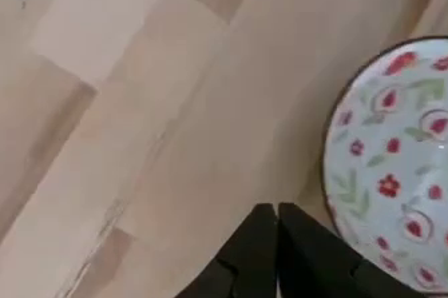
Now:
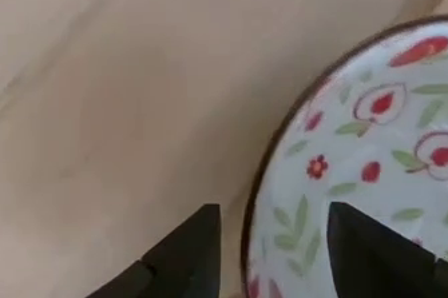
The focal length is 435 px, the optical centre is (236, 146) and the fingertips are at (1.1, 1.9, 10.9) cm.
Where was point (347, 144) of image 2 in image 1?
[372, 130]
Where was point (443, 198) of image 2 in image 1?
[447, 153]
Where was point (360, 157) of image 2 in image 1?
[383, 136]
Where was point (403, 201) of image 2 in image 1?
[419, 161]
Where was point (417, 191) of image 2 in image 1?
[428, 152]
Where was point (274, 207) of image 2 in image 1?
[334, 177]
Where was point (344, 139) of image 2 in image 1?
[369, 127]
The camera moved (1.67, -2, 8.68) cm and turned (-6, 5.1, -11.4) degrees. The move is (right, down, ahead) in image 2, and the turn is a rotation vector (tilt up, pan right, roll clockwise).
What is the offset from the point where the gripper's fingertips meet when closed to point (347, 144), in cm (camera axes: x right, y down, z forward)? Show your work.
Same point in image 1: (372, 130)
Lens distortion: small
Without the rotation = (372, 130) rotated by (6, -5.1, 11.4) degrees = (336, 108)
Parallax in y = 108 - 144 = -36 px
Pixels from centre = 108 - 146 = -38 px
Depth = (focal length · move down - pixels from centre · move ahead) / parallax = (435 · (-2) - (-38) · 8.68) / (-36) = (-870 - (-329.84)) / (-36) = -540.16 / (-36) = 15.0 cm
Right of the camera = (x - centre x) · depth / focal length = (347 - 236) · 15.0 / 435 = 3.8 cm
Down from the camera = (y - centre y) · depth / focal length = (144 - 146) · 15.0 / 435 = -0.1 cm
From the fingertips = (right, down, depth) - fingertips = (3.8, -0.1, 15.0) - (1.1, 1.9, 10.9) = (2.7, -2.0, 4.1) cm
Would the fingertips close on that exact spot? no
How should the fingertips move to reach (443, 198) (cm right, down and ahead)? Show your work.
Same point in image 1: (447, 153)
Lens distortion: small
Without the rotation = (447, 153) rotated by (6, -5.1, 11.4) degrees = (400, 145)
Parallax in y = 145 - 198 = -53 px
Pixels from centre = 145 - 146 = -1 px
Depth = (focal length · move down - pixels from centre · move ahead) / parallax = (435 · (-2) - (-1) · 8.68) / (-53) = (-870 - (-8.68)) / (-53) = -861.32 / (-53) = 16.3 cm
Right of the camera = (x - centre x) · depth / focal length = (443 - 236) · 16.3 / 435 = 7.8 cm
Down from the camera = (y - centre y) · depth / focal length = (198 - 146) · 16.3 / 435 = 1.9 cm
From the fingertips = (right, down, depth) - fingertips = (7.8, 1.9, 16.3) - (1.1, 1.9, 10.9) = (6.7, 0.0, 5.4) cm
Would the fingertips close on that exact spot? no
